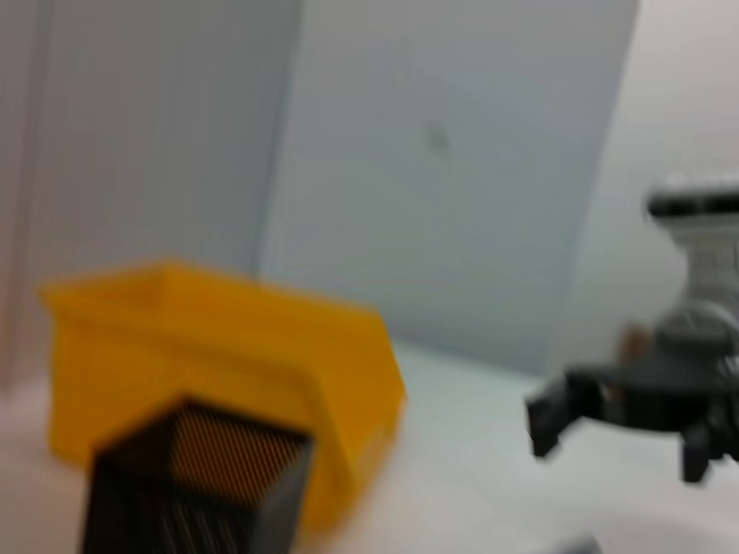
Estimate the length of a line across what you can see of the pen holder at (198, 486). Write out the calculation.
Real size ≈ 9.0 cm
Edges: (91, 477), (306, 477)
Size in the image = 306 − 91 = 215 px
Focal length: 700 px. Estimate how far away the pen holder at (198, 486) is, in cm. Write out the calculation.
Depth = focal length × real size / size in the image = 700 × 9.0 / 215 = 29.3 cm
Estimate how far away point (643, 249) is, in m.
2.50
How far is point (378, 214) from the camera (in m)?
0.90
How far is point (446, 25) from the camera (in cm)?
84.2
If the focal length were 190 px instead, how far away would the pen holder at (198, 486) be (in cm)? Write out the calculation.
Depth = focal length × real size / size in the image = 190 × 9.0 / 215 = 8.0 cm
